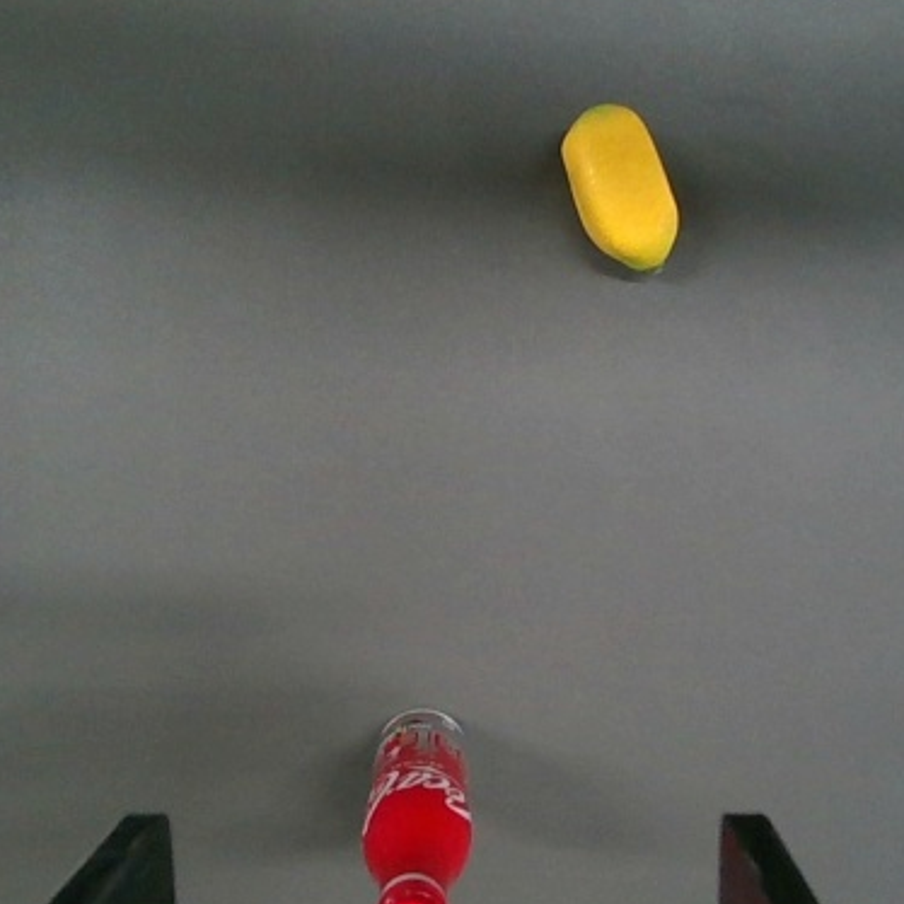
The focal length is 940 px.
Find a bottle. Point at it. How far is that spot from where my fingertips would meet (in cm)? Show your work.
Where the fingertips would meet: pixel (436, 831), depth ≈ 15.5 cm
Bottle: pixel (416, 835), depth ≈ 40.8 cm
Ahead = object depth − fingertip depth = 40.8 − 15.5 = 25.3 cm
Right of the fingertips ≈ -2.4 cm
Down from the fingertips ≈ 8.9 cm
Total distance = √(ahead² + right² + down²) = √(25.3² + (-2.4)² + 8.9²) = 26.9 cm
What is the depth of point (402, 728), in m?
0.517
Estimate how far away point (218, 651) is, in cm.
52.5
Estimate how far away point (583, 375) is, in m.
0.518
